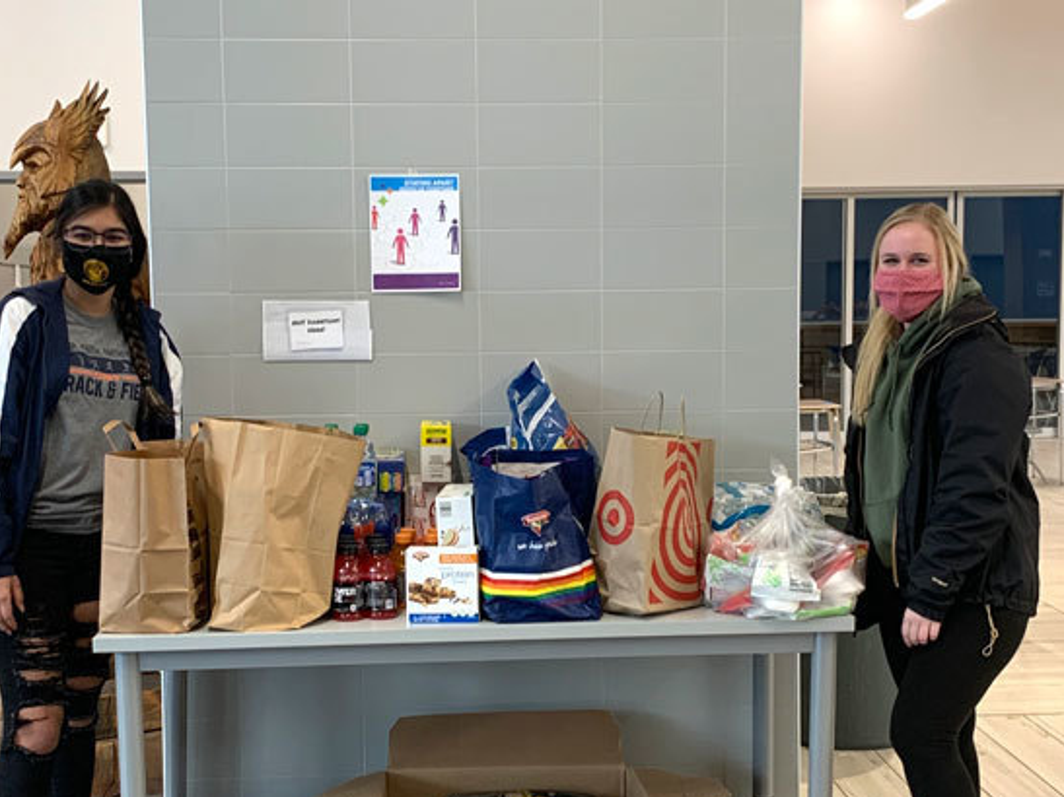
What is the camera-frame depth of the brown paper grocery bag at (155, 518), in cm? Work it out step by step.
Edge pixels: (152, 441), (151, 634)
Real span across the line of sight ≈ 35.4 cm
Span in the image = √((152 − 151)² + (634 − 441)²) = 193 px
Focal length ≈ 1380 px
Depth = focal length × real span / span in the image = 1380 × 35.4 / 193 = 253.1 cm
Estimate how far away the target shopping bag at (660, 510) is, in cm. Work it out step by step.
Edge pixels: (661, 433), (642, 616)
Real span across the line of sight ≈ 35.6 cm
Span in the image = √((661 − 642)² + (616 − 433)²) = 184 px
Depth = focal length × real span / span in the image = 1380 × 35.6 / 184 = 267.0 cm
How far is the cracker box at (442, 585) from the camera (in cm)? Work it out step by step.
Edge pixels: (441, 546), (441, 624)
Real span across the line of sight ≈ 14.9 cm
Span in the image = 624 − 546 = 78 px
Depth = focal length × real span / span in the image = 1380 × 14.9 / 78 = 263.6 cm
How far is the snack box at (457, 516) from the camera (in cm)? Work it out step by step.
Edge pixels: (452, 483), (455, 548)
Real span across the line of sight ≈ 12.5 cm
Span in the image = √((455 − 452)² + (548 − 483)²) = 65 px
Depth = focal length × real span / span in the image = 1380 × 12.5 / 65 = 265.4 cm
